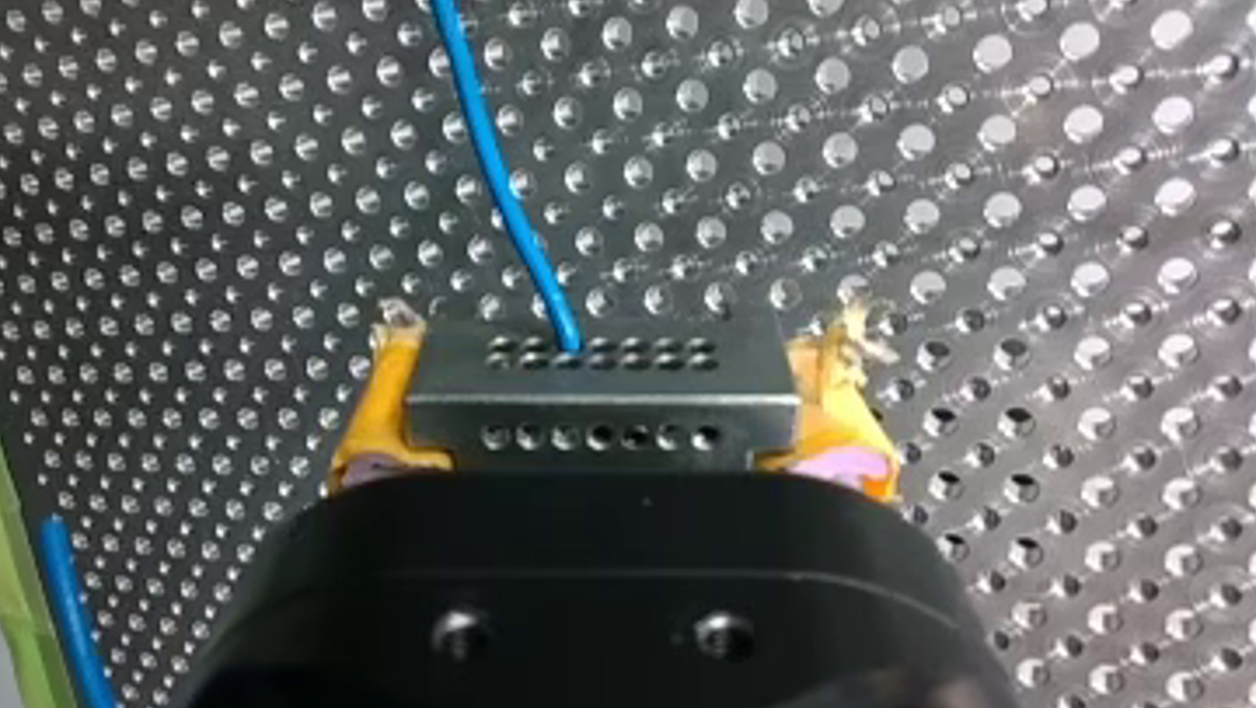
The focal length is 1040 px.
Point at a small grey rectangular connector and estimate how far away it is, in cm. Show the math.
Position in the image: (675, 399)
Opposite edges: (409, 395), (797, 395)
Span in pixels = 797 − 409 = 388 px
Physical span ≈ 4.3 cm
Depth = focal length × physical span ÷ span in pixels = 1040 × 4.3 ÷ 388 = 11.5 cm
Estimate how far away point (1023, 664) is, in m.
0.312
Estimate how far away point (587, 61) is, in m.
0.310
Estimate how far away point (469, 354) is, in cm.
12.4
